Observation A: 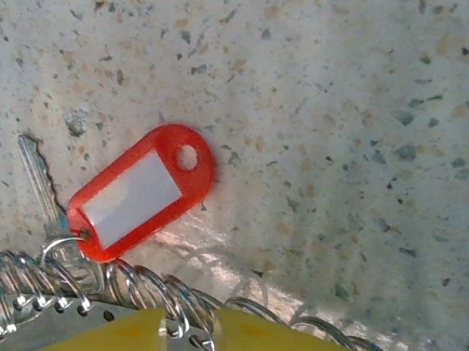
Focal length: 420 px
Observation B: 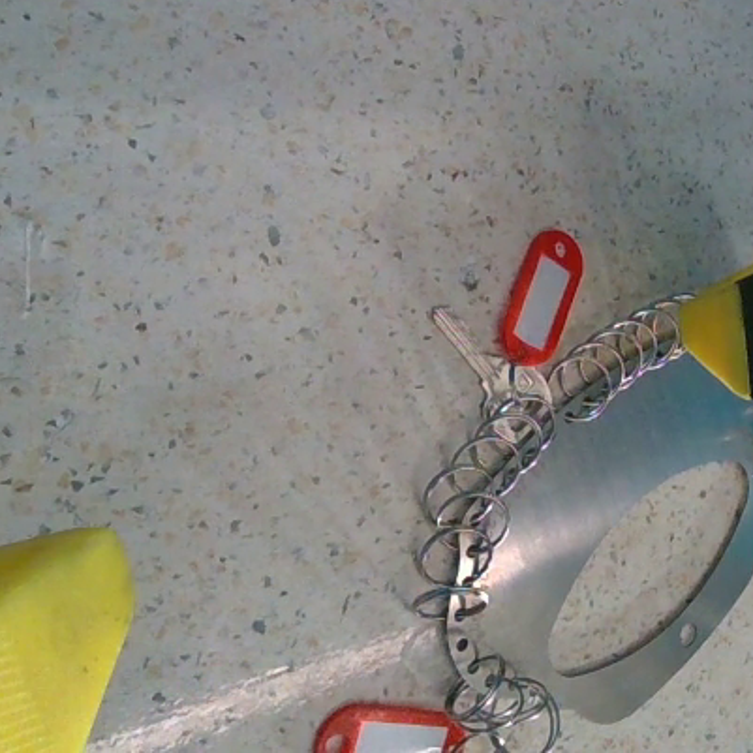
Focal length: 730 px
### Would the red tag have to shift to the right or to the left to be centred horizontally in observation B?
Left

